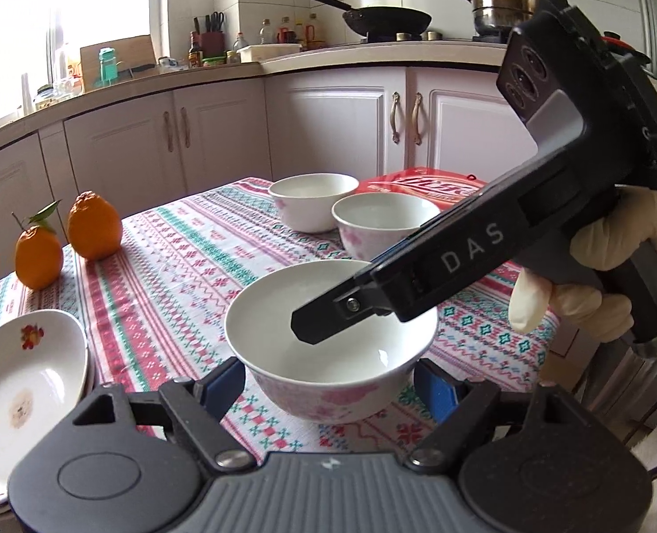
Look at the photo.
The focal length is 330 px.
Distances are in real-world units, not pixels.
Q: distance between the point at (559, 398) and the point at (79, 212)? 18.7 inches
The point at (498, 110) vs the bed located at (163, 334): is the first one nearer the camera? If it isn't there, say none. none
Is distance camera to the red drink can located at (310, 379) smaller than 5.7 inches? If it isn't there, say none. none
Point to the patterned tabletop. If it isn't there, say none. (193, 270)
